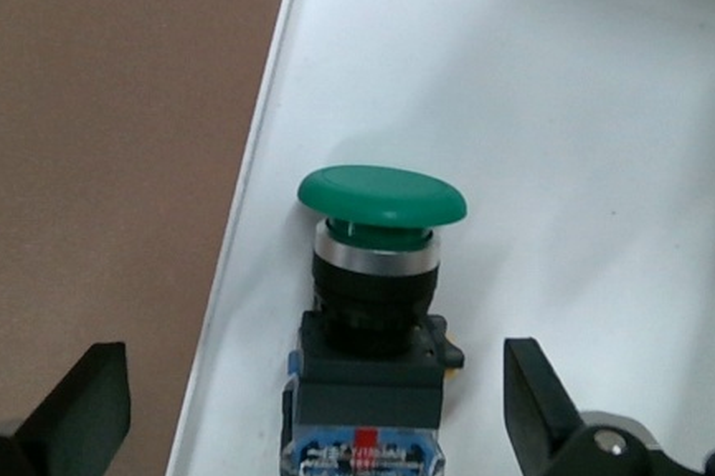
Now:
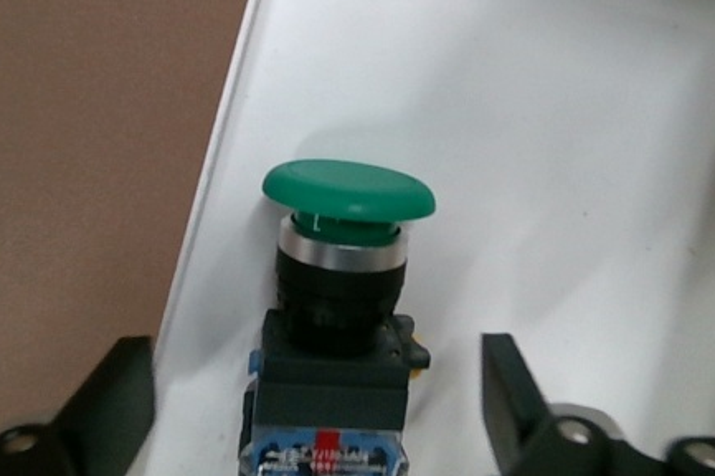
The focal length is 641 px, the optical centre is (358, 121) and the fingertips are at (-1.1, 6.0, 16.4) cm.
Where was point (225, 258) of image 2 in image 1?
[262, 262]
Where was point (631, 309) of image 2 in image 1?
[662, 307]
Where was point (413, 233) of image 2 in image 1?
[445, 236]
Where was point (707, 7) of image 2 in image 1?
out of view
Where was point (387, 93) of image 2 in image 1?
[415, 97]
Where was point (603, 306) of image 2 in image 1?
[632, 304]
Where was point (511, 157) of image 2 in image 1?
[538, 159]
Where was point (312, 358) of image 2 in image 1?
[349, 359]
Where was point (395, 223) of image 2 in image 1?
[428, 228]
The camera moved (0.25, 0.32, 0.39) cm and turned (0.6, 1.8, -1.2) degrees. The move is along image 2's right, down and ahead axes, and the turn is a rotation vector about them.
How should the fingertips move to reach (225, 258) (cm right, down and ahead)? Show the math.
Same point in image 1: (262, 262)
Lens distortion: small, but the shift is too small to rely on once the turn is undone
Depth: about 17.3 cm
Right of the camera = (x - centre x) * depth / focal length = (225 - 358) * 17.3 / 641 = -3.6 cm
Down from the camera = (y - centre y) * depth / focal length = (258 - 121) * 17.3 / 641 = 3.7 cm
Offset = (right, down, depth) - fingertips = (-3.6, 3.7, 17.3) - (-1.1, 6.0, 16.4) = (-2.5, -2.3, 0.9) cm
Between the fingers? no
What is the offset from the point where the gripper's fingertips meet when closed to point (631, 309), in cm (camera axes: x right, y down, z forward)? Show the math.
Same point in image 1: (662, 307)
Lens distortion: small
Corrected for the turn = (662, 307) rotated by (-0.6, -1.8, 1.2) degrees = (635, 318)
Parallax in y = 318 - 309 = 9 px, too small to triangulate
Depth: about 18.6 cm
Right of the camera = (x - centre x) * depth / focal length = (631 - 358) * 18.6 / 641 = 7.9 cm
Down from the camera = (y - centre y) * depth / focal length = (309 - 121) * 18.6 / 641 = 5.5 cm
Offset = (right, down, depth) - fingertips = (7.9, 5.5, 18.6) - (-1.1, 6.0, 16.4) = (9.0, -0.5, 2.2) cm
Between the fingers? no
